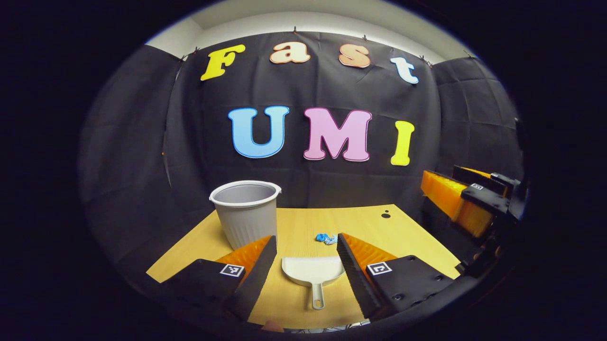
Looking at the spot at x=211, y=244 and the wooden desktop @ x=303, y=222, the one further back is the wooden desktop @ x=303, y=222.
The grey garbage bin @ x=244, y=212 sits 379 mm from the camera.
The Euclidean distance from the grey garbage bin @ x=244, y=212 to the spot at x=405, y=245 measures 602 mm.
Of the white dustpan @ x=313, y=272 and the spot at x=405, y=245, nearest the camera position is the white dustpan @ x=313, y=272.
